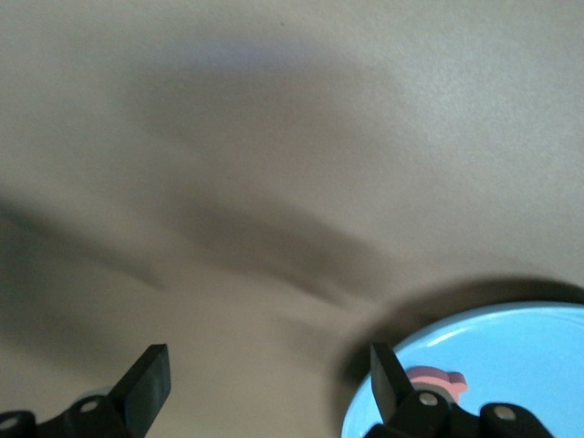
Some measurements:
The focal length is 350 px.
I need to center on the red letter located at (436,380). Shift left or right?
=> right
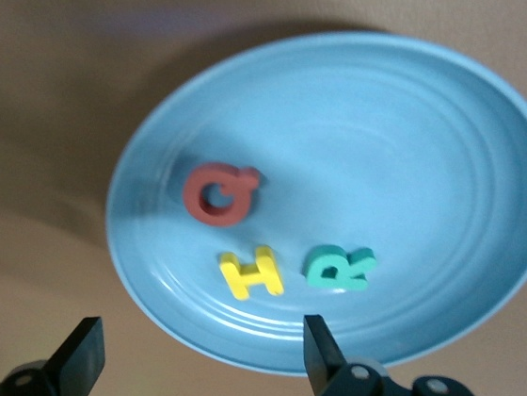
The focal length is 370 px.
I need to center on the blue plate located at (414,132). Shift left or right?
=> right
